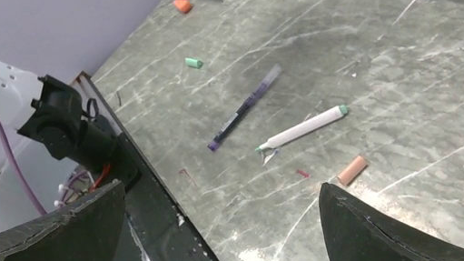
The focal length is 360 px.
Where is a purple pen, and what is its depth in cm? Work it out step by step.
Position in the image: (275, 72)
Endpoints: (210, 148), (280, 66)
Size in pixels = √((280 - 210)² + (148 - 66)²) = 108 px
True size ≈ 14.2 cm
Distance from the camera = focal length · true size / size in pixels = 360 · 14.2 / 108 = 47.3 cm
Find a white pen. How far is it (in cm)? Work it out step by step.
Position in the image: (338, 112)
Endpoints: (257, 150), (347, 107)
Size in pixels = √((347 - 257)² + (150 - 107)²) = 100 px
True size ≈ 11.2 cm
Distance from the camera = focal length · true size / size in pixels = 360 · 11.2 / 100 = 40.3 cm
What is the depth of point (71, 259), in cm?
10.2
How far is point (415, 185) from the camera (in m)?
0.317
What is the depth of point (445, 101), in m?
0.339
